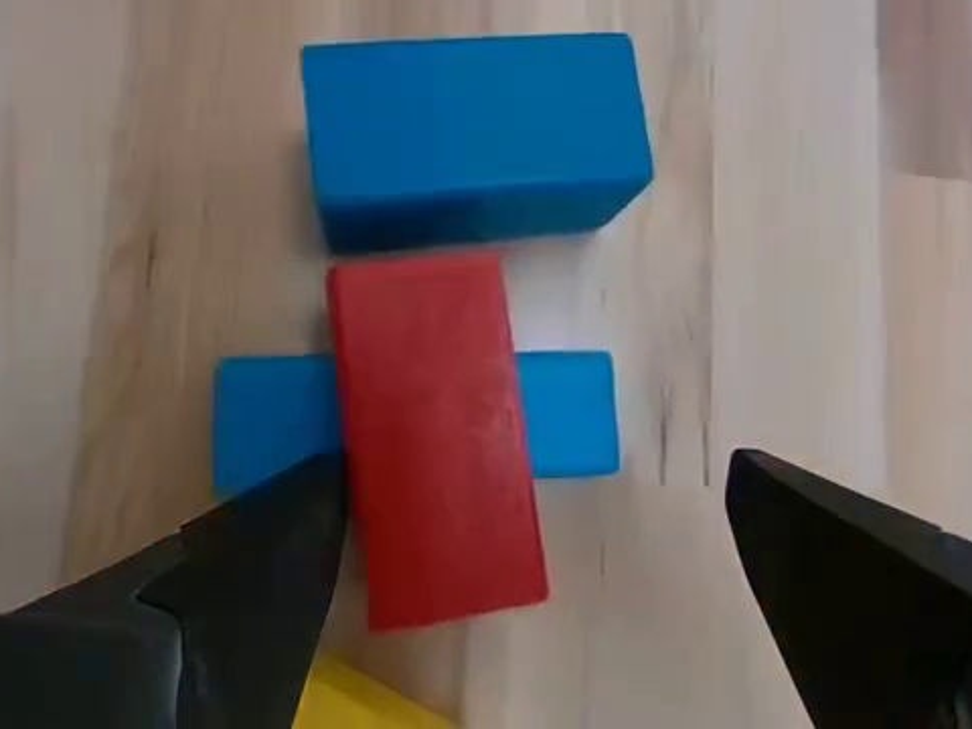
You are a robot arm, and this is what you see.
**Question:** What's the real length of the red block, longest dimension?
(A) 1.9 cm
(B) 1.1 cm
(C) 3.3 cm
(D) 5.8 cm
**Answer:** D

**Question:** Compared to 6 cm, is the red block wider?
(A) Yes
(B) No
**Answer:** B

